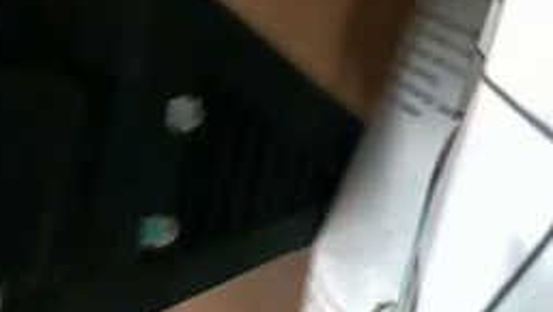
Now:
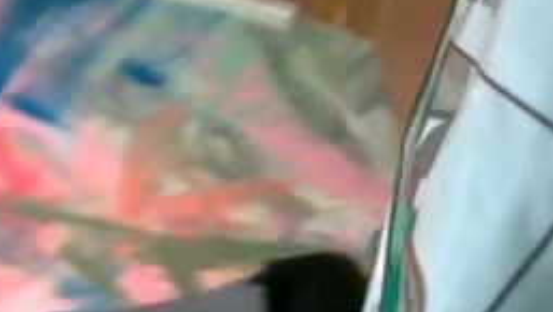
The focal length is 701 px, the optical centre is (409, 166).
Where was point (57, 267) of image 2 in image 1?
out of view
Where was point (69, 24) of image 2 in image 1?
out of view
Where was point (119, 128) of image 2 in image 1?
out of view
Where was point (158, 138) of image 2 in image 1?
out of view
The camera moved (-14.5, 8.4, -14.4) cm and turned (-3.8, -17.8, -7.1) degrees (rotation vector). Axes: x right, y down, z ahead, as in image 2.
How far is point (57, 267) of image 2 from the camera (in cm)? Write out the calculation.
Match in image 1: out of view, so can't triangulate
Depth by eye ≈ 112.5 cm
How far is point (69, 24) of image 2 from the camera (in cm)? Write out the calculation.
Match in image 1: out of view, so can't triangulate
Depth by eye ≈ 89.4 cm
